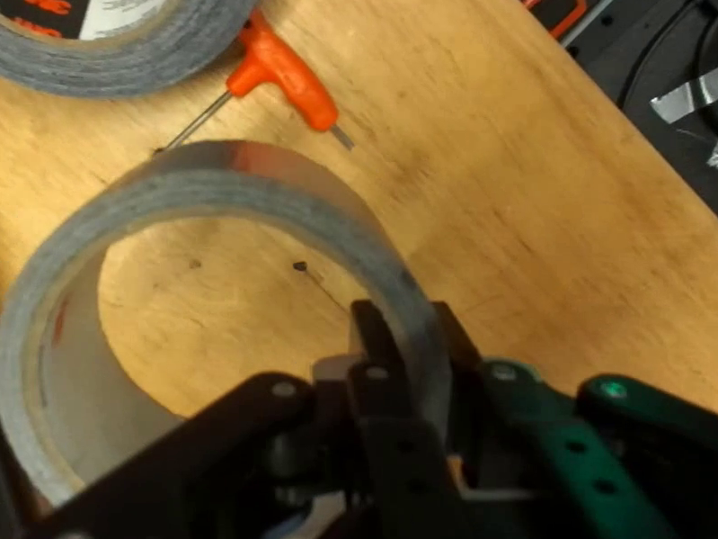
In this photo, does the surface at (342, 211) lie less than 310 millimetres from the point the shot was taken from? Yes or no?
Yes.
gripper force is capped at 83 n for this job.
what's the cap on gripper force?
the gripper force is capped at 83 n.
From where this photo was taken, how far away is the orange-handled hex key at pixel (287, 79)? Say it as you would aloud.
Two hundred sixty-six millimetres.
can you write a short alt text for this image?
a black gripper at a roll of grey tape on a wooden table, with another roll and an orange-handled tool nearby.
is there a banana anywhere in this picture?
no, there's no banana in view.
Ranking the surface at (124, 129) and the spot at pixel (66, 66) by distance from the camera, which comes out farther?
The surface at (124, 129).
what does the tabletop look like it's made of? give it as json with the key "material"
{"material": "wood"}
